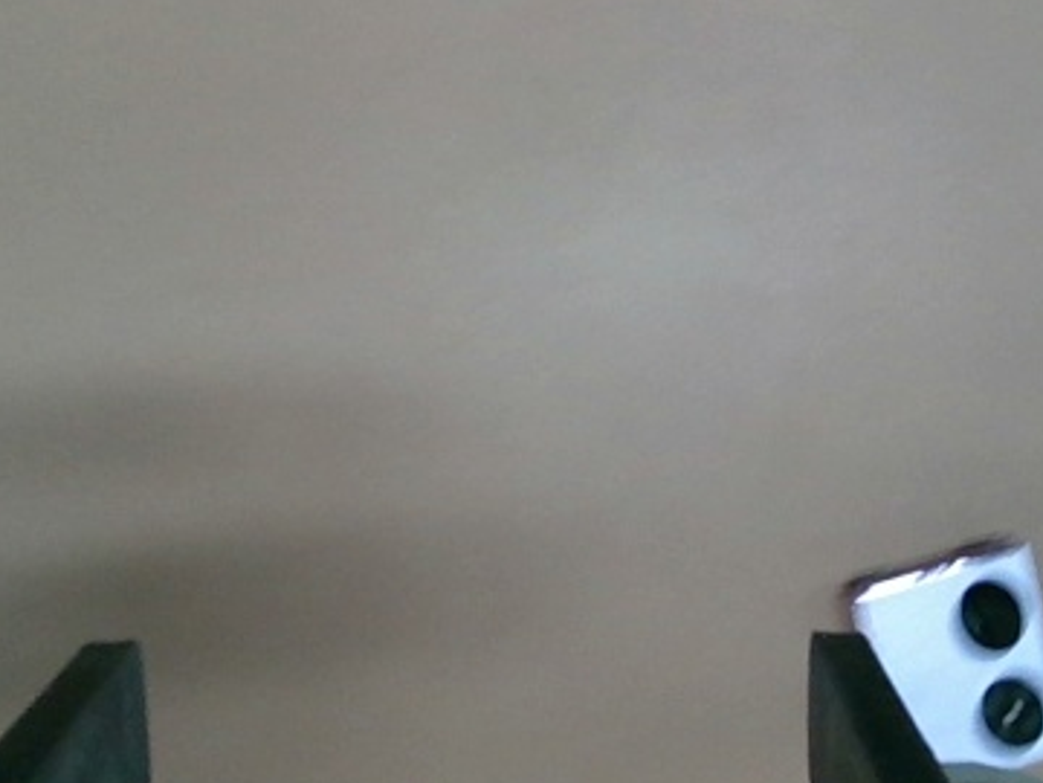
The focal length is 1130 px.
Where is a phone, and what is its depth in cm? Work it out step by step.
Position in the image: (972, 651)
Endpoints: (935, 561), (986, 764)
Span in pixels = √((986 − 935)² + (764 − 561)²) = 209 px
True span ≈ 8.2 cm
Depth = focal length × true span ÷ span in pixels = 1130 × 8.2 ÷ 209 = 44.3 cm
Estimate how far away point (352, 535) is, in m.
0.423
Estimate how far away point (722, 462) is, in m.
0.450
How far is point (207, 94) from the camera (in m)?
0.421
